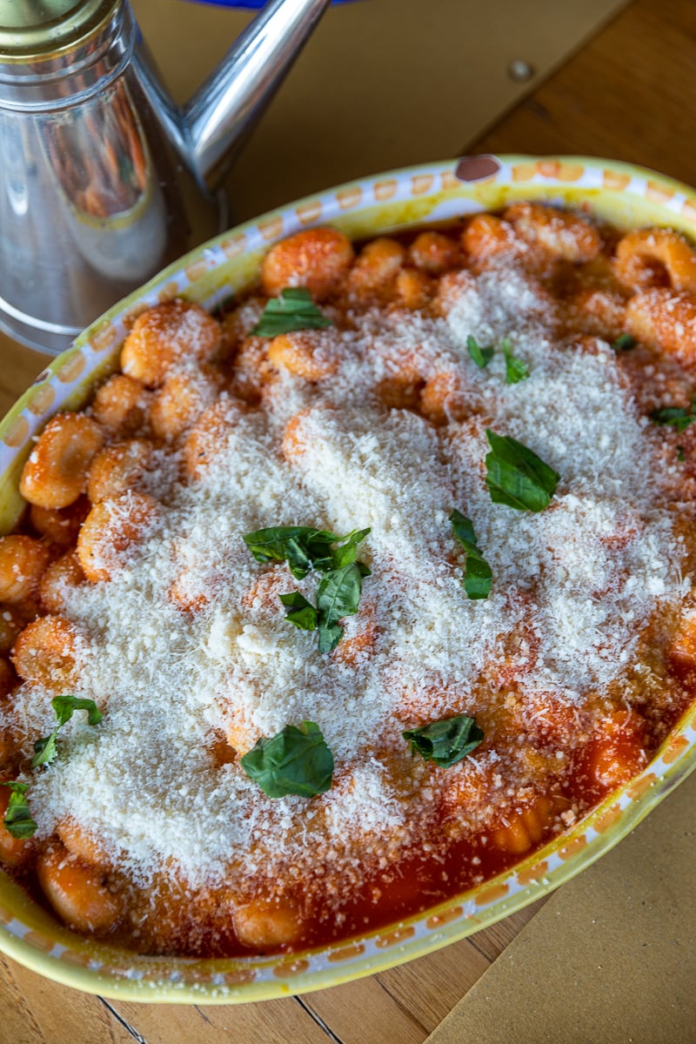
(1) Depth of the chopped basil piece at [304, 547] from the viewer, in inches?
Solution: Roughly 21.2 inches.
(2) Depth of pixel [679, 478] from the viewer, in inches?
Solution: Roughly 22.6 inches.
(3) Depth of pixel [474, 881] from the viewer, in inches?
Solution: Roughly 20.4 inches.
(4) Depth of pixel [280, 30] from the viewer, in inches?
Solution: Roughly 21.8 inches.
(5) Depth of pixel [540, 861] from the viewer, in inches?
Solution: Roughly 20.1 inches.
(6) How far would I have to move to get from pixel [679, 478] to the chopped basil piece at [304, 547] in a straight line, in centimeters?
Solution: Roughly 14.5 centimeters.
